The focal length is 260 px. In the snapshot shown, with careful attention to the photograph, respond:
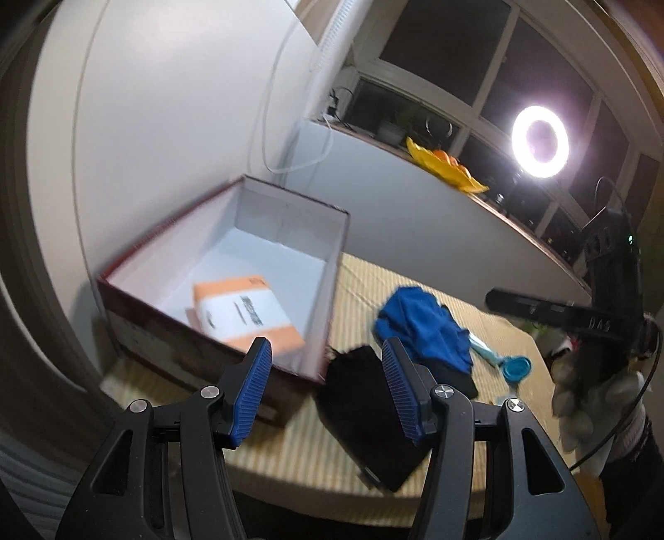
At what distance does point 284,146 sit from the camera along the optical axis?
583 millimetres

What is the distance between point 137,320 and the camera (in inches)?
5.92

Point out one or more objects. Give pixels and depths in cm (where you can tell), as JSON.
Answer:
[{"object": "ring light", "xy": [539, 141]}, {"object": "open dark red box", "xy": [174, 353], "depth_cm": 16.3}]

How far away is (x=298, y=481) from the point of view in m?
0.167

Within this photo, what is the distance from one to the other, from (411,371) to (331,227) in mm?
345

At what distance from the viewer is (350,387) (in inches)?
9.46

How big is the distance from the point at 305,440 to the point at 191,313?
185 millimetres

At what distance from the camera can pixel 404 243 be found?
0.750m

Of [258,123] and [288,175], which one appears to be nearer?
[258,123]

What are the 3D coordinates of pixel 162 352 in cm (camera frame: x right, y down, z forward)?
(-13.1, 6.0, 16.7)

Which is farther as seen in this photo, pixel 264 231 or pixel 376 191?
pixel 376 191

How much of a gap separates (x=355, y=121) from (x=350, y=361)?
1335mm

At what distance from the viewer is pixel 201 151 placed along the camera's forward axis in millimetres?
254

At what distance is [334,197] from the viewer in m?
0.702

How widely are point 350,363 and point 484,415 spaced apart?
0.204 meters

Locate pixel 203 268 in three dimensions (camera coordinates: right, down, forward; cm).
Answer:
(-17.2, -1.2, 32.9)

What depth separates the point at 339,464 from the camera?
0.626 feet

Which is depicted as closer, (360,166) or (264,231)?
(264,231)
